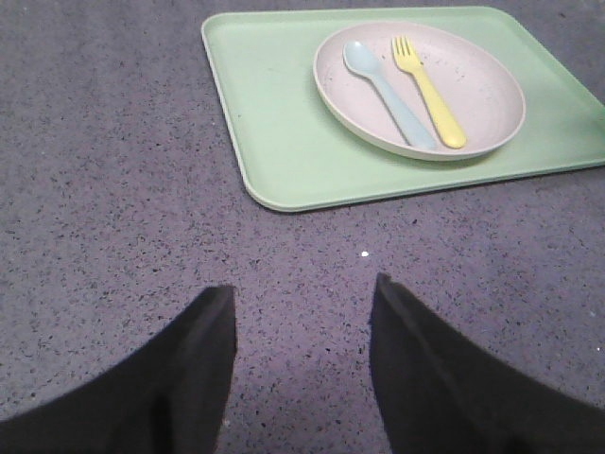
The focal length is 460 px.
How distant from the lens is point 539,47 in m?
0.53

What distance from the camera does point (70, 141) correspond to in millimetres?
366

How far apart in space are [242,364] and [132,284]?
0.09 meters

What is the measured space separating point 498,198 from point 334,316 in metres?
0.18

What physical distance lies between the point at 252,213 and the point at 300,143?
8.5 cm

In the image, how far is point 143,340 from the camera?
0.907 feet

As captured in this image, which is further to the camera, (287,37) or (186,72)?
(287,37)

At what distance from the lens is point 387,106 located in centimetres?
43.0

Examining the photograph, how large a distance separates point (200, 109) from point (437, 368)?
36.8 centimetres

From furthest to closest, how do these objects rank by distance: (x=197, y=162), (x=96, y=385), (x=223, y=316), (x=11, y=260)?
(x=197, y=162) → (x=11, y=260) → (x=223, y=316) → (x=96, y=385)

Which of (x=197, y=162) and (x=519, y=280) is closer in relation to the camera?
(x=519, y=280)

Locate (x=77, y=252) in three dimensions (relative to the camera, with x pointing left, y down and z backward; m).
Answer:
(0.149, 0.030, -0.307)

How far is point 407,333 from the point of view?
0.302 feet

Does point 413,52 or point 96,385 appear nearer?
point 96,385

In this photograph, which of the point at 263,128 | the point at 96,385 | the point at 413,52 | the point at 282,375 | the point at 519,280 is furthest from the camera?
the point at 413,52

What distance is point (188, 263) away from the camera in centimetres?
31.2

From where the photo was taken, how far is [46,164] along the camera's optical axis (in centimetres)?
34.9

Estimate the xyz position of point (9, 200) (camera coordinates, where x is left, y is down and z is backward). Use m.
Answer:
(0.204, -0.003, -0.325)

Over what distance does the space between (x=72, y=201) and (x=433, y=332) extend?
12.13 inches

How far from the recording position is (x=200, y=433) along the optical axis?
0.289 feet

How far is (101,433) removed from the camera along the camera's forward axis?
0.197ft

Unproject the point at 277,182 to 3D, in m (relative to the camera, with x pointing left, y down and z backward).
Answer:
(0.020, -0.019, -0.365)

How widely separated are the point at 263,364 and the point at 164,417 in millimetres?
215
